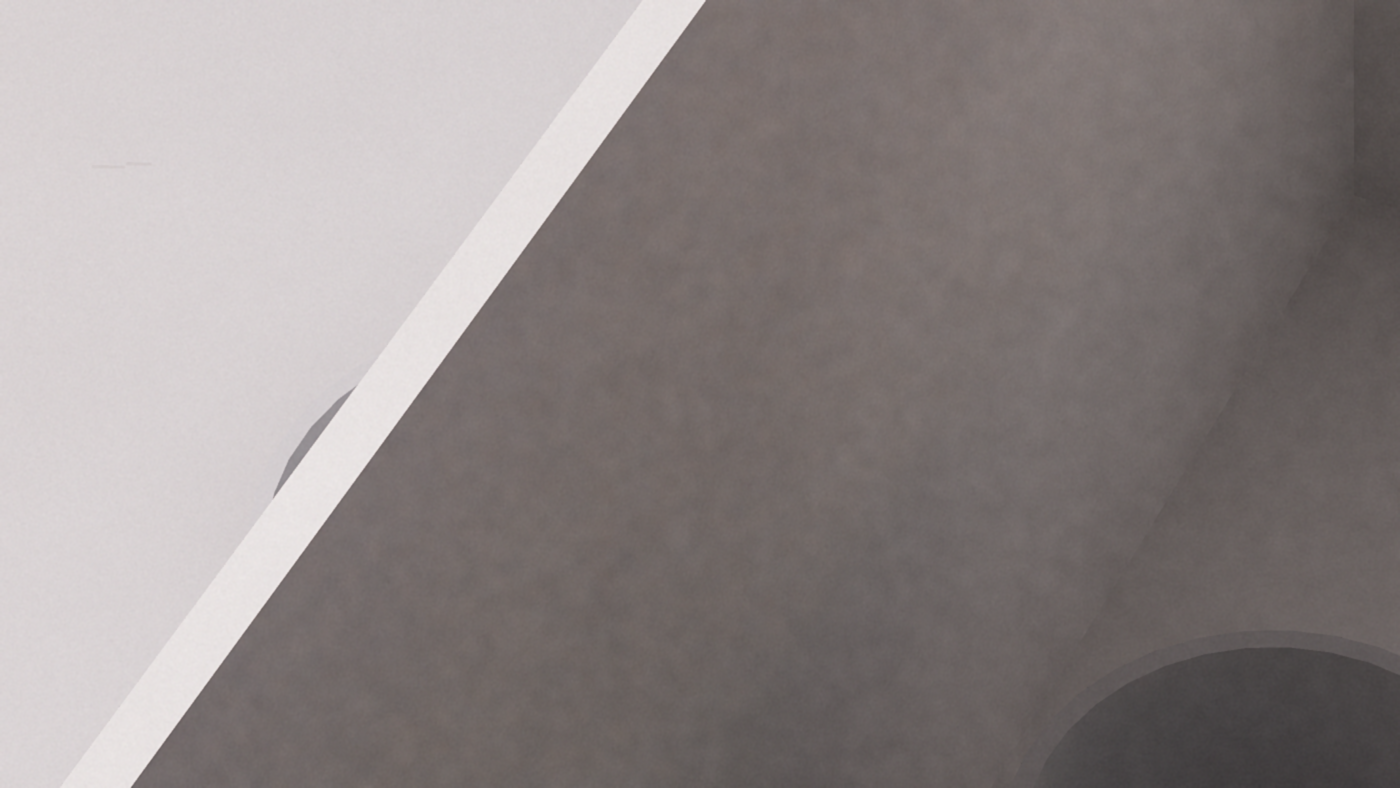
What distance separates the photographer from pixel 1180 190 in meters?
0.875

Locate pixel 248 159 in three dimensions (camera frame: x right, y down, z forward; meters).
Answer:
(-0.078, -0.041, 0.991)

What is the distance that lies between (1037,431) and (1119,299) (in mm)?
28

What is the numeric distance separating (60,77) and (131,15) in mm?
19

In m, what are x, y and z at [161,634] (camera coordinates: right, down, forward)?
(-0.086, 0.039, 0.921)

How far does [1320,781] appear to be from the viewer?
0.799 meters

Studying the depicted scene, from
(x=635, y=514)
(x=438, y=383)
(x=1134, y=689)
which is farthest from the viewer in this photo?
(x=1134, y=689)

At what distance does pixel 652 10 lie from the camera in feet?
2.263

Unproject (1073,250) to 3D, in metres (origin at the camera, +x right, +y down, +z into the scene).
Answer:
(0.055, -0.021, 0.839)

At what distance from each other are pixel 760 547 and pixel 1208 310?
0.165 m

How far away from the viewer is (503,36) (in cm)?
100.7

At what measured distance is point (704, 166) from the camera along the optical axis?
70.6 cm

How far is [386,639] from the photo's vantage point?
26.14 inches

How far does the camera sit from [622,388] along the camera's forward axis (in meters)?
0.704

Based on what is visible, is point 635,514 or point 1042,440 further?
point 1042,440

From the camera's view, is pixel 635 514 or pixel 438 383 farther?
pixel 635 514

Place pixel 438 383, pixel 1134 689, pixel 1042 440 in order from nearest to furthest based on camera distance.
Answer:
pixel 438 383 < pixel 1134 689 < pixel 1042 440

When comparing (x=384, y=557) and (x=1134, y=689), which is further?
(x=1134, y=689)

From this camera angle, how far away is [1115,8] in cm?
82.3

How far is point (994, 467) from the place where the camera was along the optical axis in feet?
2.747

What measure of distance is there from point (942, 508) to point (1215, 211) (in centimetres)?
9.6

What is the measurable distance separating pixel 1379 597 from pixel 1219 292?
2.14 inches

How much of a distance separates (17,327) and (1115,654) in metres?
0.201
